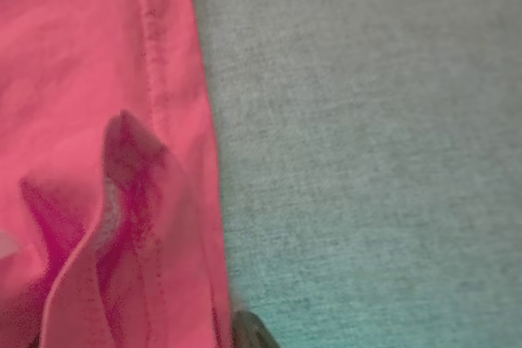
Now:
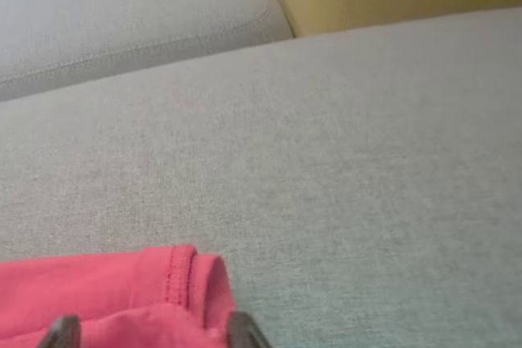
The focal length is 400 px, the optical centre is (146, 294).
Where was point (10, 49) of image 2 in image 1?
out of view
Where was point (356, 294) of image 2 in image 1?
[251, 25]
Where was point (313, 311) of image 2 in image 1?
[204, 49]
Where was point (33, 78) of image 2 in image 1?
out of view
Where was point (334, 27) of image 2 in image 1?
out of view
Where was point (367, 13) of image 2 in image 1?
out of view
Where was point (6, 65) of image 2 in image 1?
out of view
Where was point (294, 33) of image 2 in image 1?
out of view
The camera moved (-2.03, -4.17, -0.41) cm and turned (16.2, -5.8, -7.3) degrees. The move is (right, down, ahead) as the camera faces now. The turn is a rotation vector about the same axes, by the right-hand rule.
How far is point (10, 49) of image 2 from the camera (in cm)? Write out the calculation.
In image 1: out of view, so can't triangulate
Estimated depth ~ 51.9 cm
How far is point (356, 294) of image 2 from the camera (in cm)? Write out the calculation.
In image 1: (251, 25)
Lens distortion: small
With the camera's turn undone = (251, 25) rotated by (-16.2, 5.8, 7.3) degrees = (303, 176)
Parallax in y = 176 - 294 = -118 px
Pixels from centre = 176 - 294 = -118 px
Depth = (focal length * move down - pixels from centre * move ahead) / parallax = (400 * (-4.17) - (-118) * (-0.41)) / (-118) = (-1668 - 48.38) / (-118) = -1716.38 / (-118) = 14.5 cm
